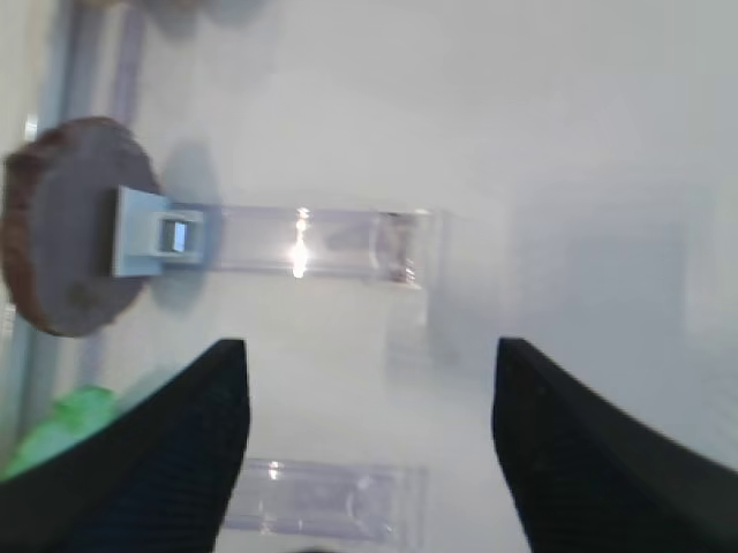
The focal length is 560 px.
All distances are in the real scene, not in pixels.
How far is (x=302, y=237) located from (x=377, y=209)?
0.039m

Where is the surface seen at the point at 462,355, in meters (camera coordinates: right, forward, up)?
(0.043, 0.264, -0.045)

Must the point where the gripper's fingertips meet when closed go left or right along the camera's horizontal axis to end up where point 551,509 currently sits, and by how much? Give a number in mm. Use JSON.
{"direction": "right", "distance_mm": 29}

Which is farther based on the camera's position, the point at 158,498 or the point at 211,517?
the point at 211,517

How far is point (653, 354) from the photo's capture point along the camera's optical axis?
0.254 metres

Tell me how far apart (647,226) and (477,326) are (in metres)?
0.088

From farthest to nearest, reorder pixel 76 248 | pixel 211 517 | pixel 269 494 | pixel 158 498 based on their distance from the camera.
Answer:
pixel 269 494, pixel 76 248, pixel 211 517, pixel 158 498

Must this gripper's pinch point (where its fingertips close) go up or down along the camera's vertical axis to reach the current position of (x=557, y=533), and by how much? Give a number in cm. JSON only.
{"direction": "down", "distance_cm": 1.7}

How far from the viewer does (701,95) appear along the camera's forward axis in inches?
10.03

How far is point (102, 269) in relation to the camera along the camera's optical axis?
232 mm

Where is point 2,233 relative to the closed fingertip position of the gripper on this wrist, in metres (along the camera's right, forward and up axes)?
(-0.123, 0.067, 0.034)

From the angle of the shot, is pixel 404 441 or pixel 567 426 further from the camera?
pixel 404 441

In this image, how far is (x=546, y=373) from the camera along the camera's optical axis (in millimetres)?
100

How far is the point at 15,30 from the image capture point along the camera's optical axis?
298 mm

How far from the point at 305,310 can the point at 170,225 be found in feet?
0.241

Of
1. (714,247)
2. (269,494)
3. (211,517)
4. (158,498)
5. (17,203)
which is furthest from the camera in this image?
(269,494)

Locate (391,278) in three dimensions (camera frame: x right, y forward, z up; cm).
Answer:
(0.9, 26.9, -0.9)

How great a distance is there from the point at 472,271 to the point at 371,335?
0.186 ft

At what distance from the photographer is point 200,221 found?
0.900 feet

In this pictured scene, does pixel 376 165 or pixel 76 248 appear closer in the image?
pixel 76 248

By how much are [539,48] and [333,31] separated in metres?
0.098

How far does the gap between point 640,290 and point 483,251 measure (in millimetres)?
71

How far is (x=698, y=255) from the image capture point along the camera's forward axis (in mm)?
253

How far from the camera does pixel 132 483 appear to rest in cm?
6.7

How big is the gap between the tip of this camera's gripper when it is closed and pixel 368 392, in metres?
0.152

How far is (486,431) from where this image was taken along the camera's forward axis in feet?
0.861

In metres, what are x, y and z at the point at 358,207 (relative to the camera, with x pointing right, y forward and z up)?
(-0.007, 0.271, 0.025)
